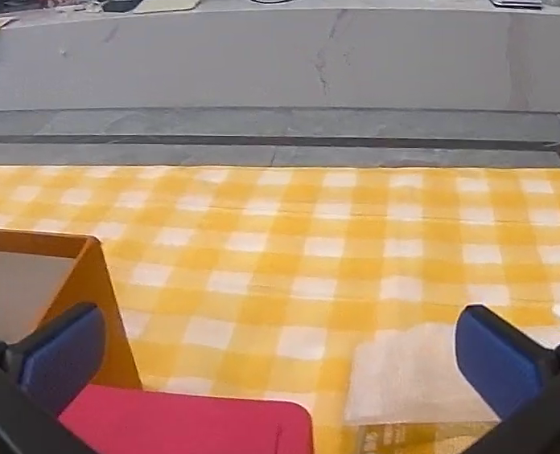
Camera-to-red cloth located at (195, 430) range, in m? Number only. 0.2
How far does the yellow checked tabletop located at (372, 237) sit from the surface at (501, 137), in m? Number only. 1.2
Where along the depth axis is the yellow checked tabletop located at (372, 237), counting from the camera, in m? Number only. 0.5
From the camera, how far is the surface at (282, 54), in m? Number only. 1.6
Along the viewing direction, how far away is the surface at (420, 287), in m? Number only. 0.4
